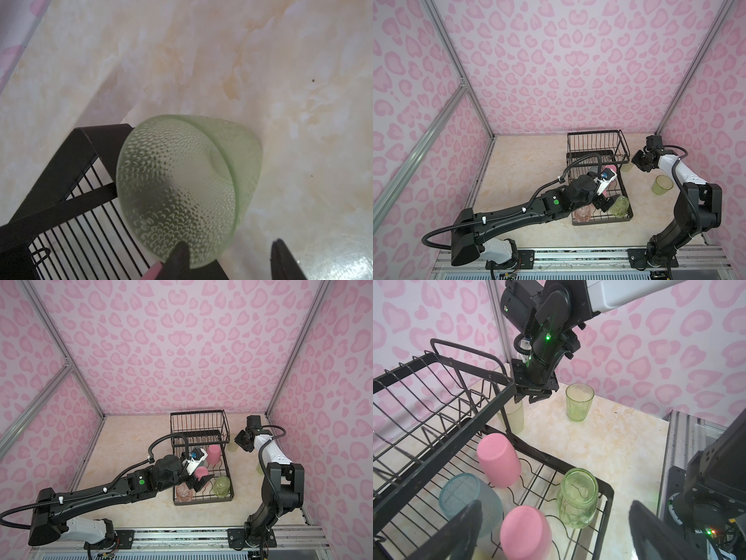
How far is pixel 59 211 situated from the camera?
0.508ft

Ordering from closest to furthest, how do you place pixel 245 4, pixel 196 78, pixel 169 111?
pixel 245 4, pixel 196 78, pixel 169 111

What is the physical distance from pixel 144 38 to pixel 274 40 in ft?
0.458

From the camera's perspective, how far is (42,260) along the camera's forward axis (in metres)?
0.377

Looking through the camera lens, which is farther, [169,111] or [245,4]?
[169,111]

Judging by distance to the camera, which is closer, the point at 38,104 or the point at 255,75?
the point at 255,75

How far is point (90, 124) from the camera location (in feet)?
1.005

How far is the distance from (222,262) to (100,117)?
21.2 centimetres

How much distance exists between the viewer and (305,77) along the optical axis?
0.159 metres

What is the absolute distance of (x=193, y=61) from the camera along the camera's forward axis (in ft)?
0.698

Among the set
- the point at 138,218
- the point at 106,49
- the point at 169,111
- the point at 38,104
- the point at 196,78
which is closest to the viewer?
the point at 138,218

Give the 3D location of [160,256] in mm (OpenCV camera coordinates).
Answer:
(-13, 61, 131)

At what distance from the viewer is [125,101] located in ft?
0.878

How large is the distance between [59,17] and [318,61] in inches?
12.67

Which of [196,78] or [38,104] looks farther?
[38,104]

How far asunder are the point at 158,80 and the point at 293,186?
6.56 inches

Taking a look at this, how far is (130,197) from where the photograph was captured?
0.464 feet

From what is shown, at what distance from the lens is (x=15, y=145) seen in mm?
410

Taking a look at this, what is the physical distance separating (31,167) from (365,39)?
0.459 meters

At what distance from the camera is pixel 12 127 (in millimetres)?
409

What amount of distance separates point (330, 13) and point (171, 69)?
150 mm

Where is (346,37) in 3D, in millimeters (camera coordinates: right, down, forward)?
(118, -71, 139)

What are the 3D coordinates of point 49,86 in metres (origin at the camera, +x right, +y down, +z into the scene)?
(-0.185, -0.071, 0.342)
